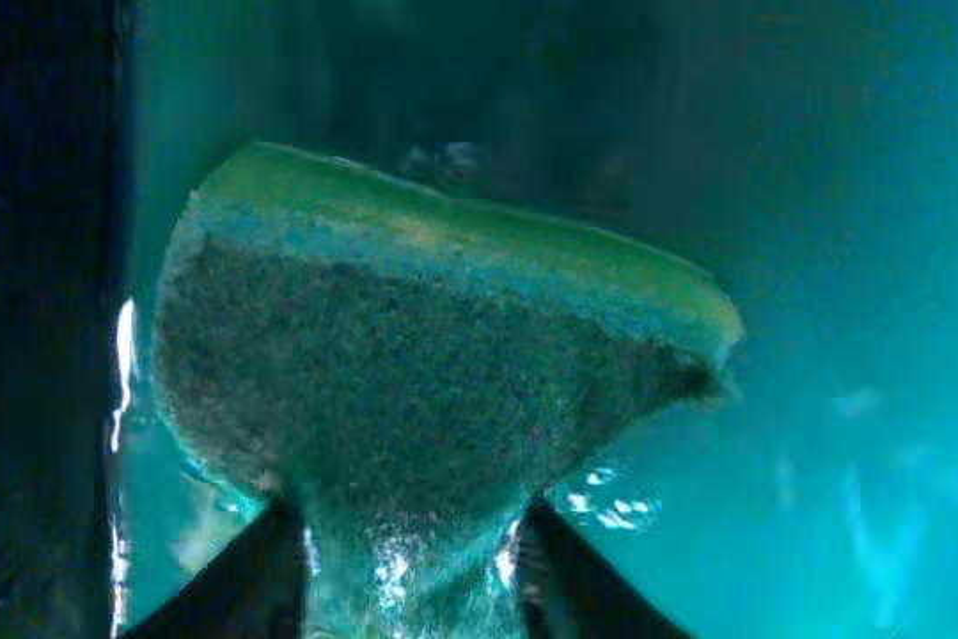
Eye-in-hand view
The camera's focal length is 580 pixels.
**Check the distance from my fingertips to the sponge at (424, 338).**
3.8 centimeters

